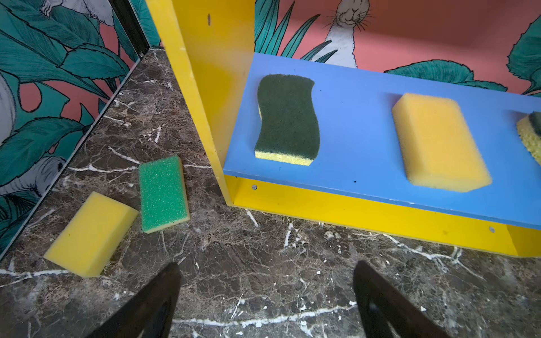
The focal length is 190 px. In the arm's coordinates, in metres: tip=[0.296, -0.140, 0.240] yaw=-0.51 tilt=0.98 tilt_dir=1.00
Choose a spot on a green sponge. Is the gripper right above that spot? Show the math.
Green sponge: pixel (288, 141)
Spot straight below the gripper: (250, 275)
Gap right in the picture ≈ 0.034 m
Gap up in the picture ≈ 0.120 m
Picture right, in the arm's axes = (cos(yaw), sin(yaw)) = (cos(-0.51), sin(-0.51)) = (0.873, -0.488)
Picture up, in the arm's axes = (-sin(yaw), cos(yaw)) = (0.488, 0.873)
Move = gap right × picture right + gap up × picture up = 0.034 × (0.873, -0.488) + 0.120 × (0.488, 0.873) = (0.088, 0.088) m
Target = tip + move = (0.296, -0.140) + (0.088, 0.088) = (0.384, -0.052) m
Distance to move = √(0.088² + 0.088²) = 0.124 m
Lined up (within 0.02 m)? 0.124 ≥ 0.02, so no
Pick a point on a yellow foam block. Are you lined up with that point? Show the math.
Yellow foam block: pixel (81, 250)
Spot straight below the gripper: (250, 275)
Gap right in the picture ≈ -0.241 m
Gap up in the picture ≈ 0.030 m
Picture right, in the arm's axes = (cos(yaw), sin(yaw)) = (cos(-0.51), sin(-0.51)) = (0.873, -0.488)
Picture up, in the arm's axes = (-sin(yaw), cos(yaw)) = (0.488, 0.873)
Move = gap right × picture right + gap up × picture up = -0.241 × (0.873, -0.488) + 0.030 × (0.488, 0.873) = (-0.196, 0.144) m
Target = tip + move = (0.296, -0.140) + (-0.196, 0.144) = (0.100, 0.004) m
Distance to move = √((-0.196)² + 0.144²) = 0.243 m
Lined up (within 0.02 m)? 0.243 ≥ 0.02, so no
